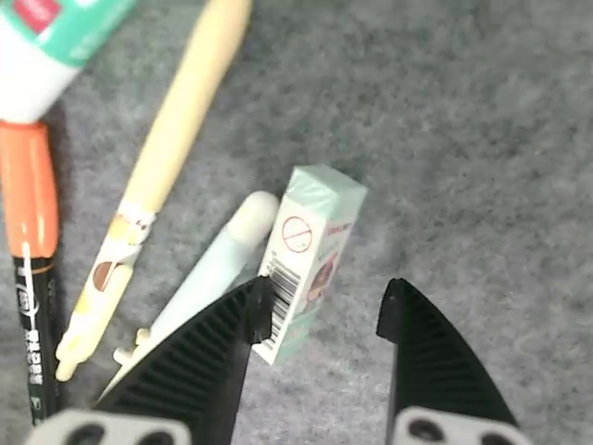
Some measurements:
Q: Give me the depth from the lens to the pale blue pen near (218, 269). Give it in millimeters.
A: around 125 mm
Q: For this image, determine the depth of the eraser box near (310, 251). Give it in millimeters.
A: around 108 mm
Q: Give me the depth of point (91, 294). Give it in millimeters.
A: around 127 mm
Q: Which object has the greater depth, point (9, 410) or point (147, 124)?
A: point (9, 410)
